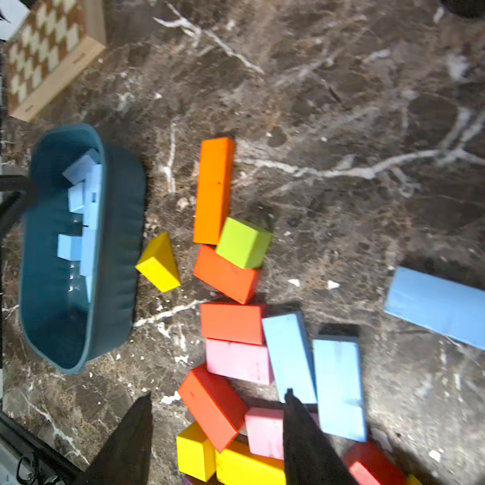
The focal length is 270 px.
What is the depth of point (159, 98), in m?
0.31
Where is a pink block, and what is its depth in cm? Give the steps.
Position in the image: (238, 361)
Endpoints: (237, 378), (241, 343)
Size in the image = sqrt((241 - 237)**2 + (378 - 343)**2) = 35 px
Actual size ~ 2.9 cm
Distance from the camera = focal length * actual size / size in the image = 270 * 2.9 / 35 = 22.4 cm
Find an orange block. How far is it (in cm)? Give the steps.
Position in the image: (217, 152)
Endpoints: (197, 189), (230, 192)
Size in the image = sqrt((230 - 197)**2 + (192 - 189)**2) = 33 px
Actual size ~ 3.1 cm
Distance from the camera = focal length * actual size / size in the image = 270 * 3.1 / 33 = 25.4 cm
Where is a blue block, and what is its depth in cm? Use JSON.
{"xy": [481, 319], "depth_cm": 14.6}
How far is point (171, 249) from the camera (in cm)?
29.1
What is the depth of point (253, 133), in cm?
24.0
